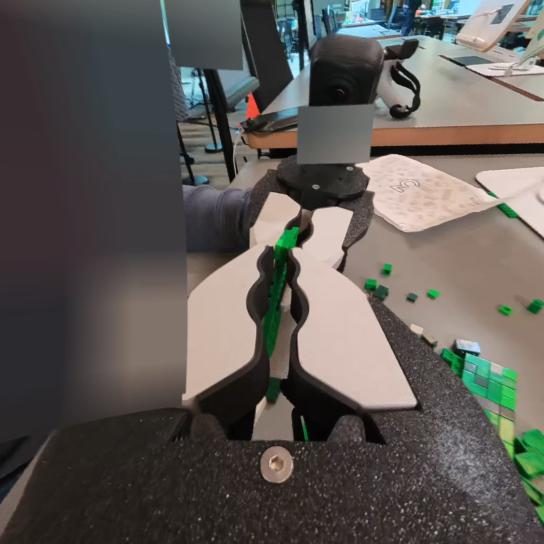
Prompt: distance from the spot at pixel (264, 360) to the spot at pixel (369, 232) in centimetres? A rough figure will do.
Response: roughly 32 cm

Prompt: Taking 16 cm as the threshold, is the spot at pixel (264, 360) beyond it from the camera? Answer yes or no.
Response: no

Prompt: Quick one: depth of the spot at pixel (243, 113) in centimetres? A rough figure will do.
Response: roughly 385 cm

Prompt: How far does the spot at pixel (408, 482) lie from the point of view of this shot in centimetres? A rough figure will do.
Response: roughly 5 cm

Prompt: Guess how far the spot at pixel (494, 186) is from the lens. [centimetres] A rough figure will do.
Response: roughly 41 cm

